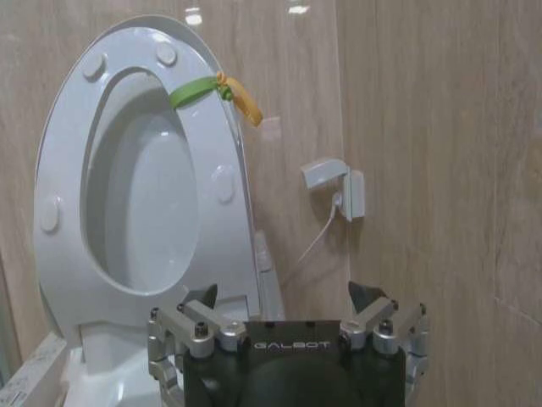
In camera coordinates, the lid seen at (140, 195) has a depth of 0.54 metres.
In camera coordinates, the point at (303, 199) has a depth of 0.84 metres.
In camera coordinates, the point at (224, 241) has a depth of 0.46 metres.
